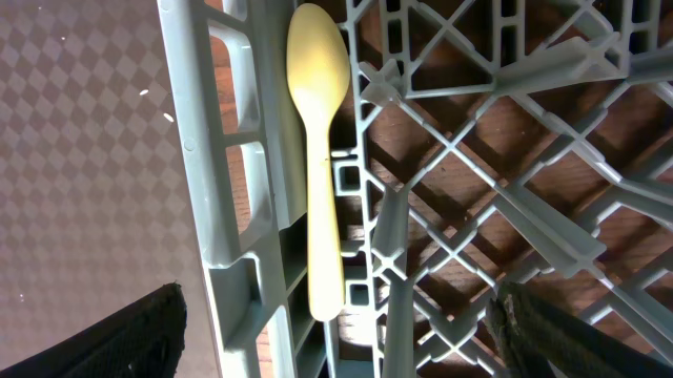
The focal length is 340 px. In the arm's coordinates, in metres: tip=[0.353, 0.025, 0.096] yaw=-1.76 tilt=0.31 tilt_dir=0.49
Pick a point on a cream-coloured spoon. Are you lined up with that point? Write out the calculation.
Cream-coloured spoon: at (319, 67)
Going straight down, the gripper lands at: (368, 222)
Gap right in the image ≈ -0.021 m
Gap up in the image ≈ 0.076 m
Image right, in the arm's axes = (cos(yaw), sin(yaw)) = (cos(-1.76), sin(-1.76)) = (-0.188, -0.982)
Image up, in the arm's axes = (-sin(yaw), cos(yaw)) = (0.982, -0.188)
Move = gap right * image right + gap up * image up = -0.021 * (-0.188, -0.982) + 0.076 * (0.982, -0.188) = (0.079, 0.006) m
Target = tip + move = (0.353, 0.025) + (0.079, 0.006) = (0.432, 0.031) m
Distance to move = sqrt(0.079^2 + 0.006^2) = 0.079 m
Lined up (within 0.02 m)? 0.079 >= 0.02, so no
